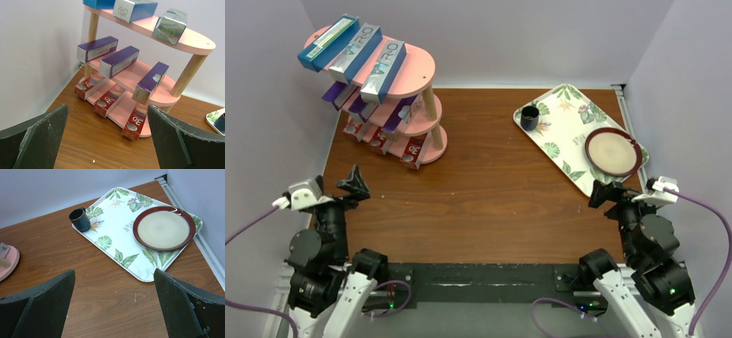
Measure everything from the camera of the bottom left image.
how far do I still have to push forward to be even with the tray @ column 116, row 236
Give it in mm. Roughly is fine. Digits only. 307
Could you work out how far sideways the hand needs to shift to line up with the tray @ column 116, row 236? Give it in mm. Roughly is fine. right by 4
